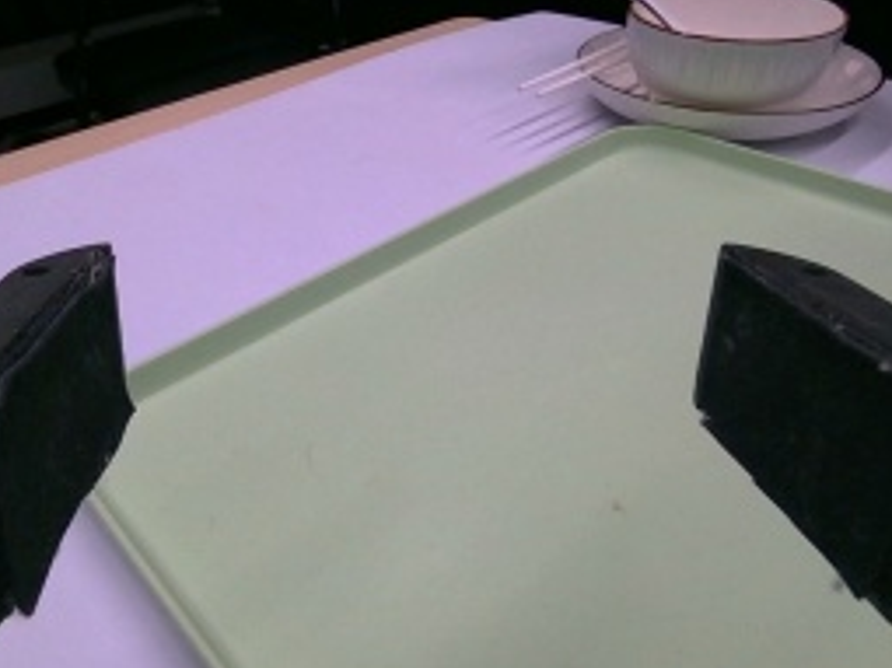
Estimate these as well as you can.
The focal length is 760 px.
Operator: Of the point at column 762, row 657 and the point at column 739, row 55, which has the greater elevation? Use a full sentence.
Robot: The one that's higher is the point at column 739, row 55.
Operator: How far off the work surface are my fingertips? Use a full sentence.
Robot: The tool tip's height over the work surface is 5.1 inches.
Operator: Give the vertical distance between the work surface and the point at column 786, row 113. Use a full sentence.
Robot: Relative to the work surface, the height of the point at column 786, row 113 is 1.0 inches.
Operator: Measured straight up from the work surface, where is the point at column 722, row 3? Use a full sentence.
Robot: Measured up from the work surface, the point at column 722, row 3 is at 2.5 inches.
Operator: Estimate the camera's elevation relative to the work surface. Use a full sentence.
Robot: The lens's height over the work surface is 7.6 inches.
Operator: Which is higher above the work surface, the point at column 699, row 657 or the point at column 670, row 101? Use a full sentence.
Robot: Of the point at column 699, row 657 and the point at column 670, row 101, the point at column 670, row 101 is higher.
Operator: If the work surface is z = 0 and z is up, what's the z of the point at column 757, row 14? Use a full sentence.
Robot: The point at column 757, row 14 is 2.3 inches above the work surface.
